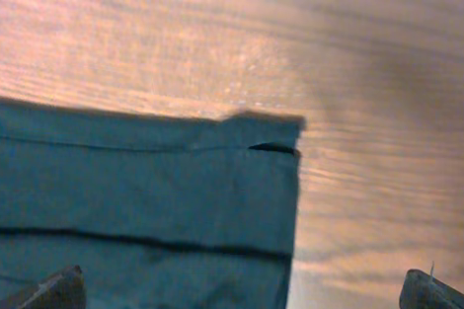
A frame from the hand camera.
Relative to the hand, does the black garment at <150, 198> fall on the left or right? Left, I think.
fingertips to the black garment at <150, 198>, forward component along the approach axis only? That'd be 17.7cm.
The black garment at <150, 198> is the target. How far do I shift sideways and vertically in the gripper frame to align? It's 8.3cm left and 6.5cm down.
